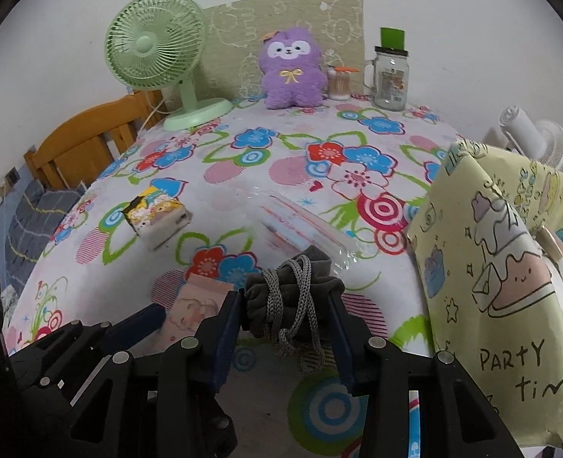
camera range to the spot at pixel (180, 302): 6 in
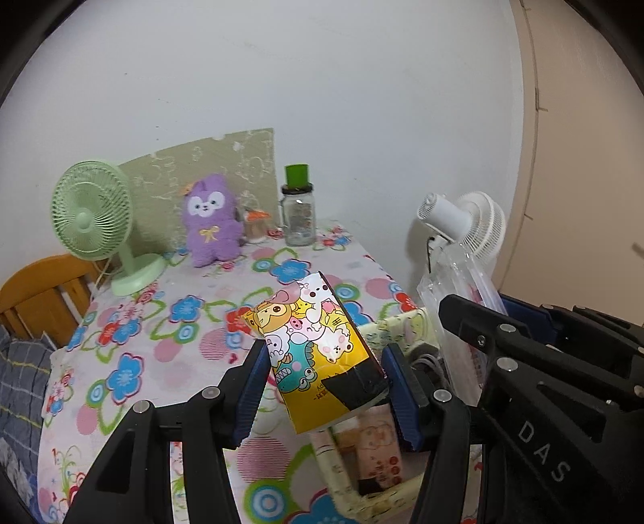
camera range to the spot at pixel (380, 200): 29 in
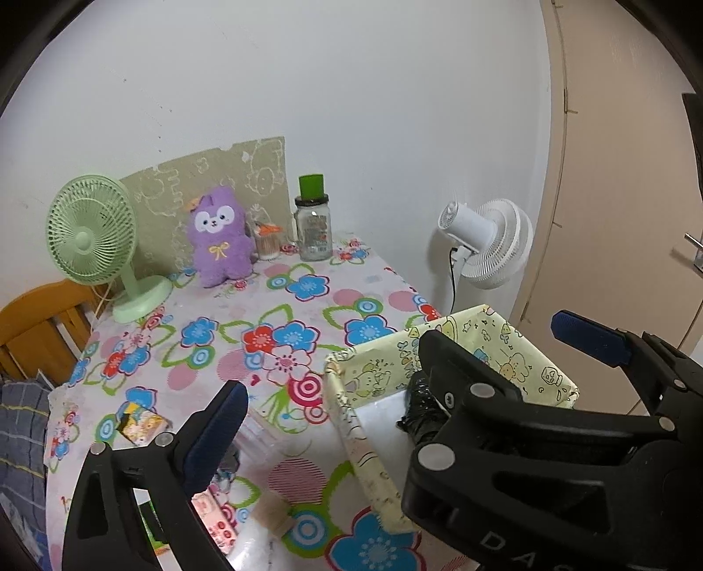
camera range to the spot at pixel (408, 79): 21 in
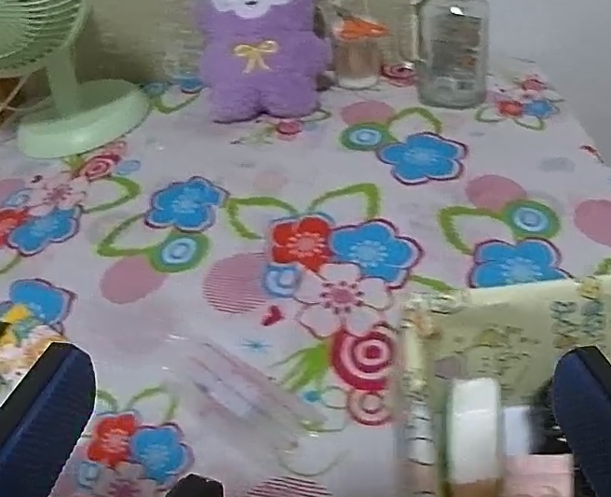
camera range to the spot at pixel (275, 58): 23 in
